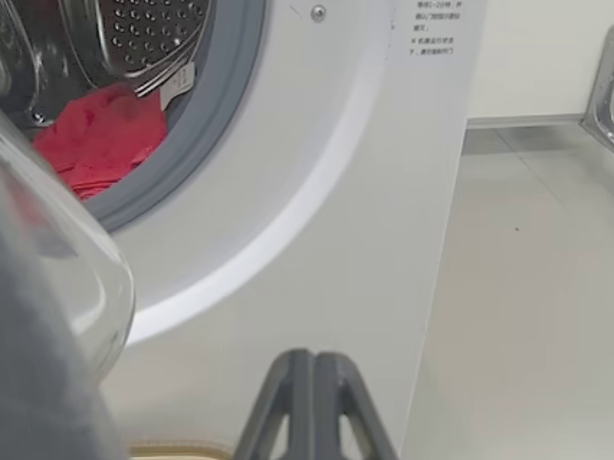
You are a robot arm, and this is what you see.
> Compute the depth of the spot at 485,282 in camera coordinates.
about 91.5 cm
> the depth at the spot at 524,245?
about 99.3 cm
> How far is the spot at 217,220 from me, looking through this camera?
about 45.4 cm
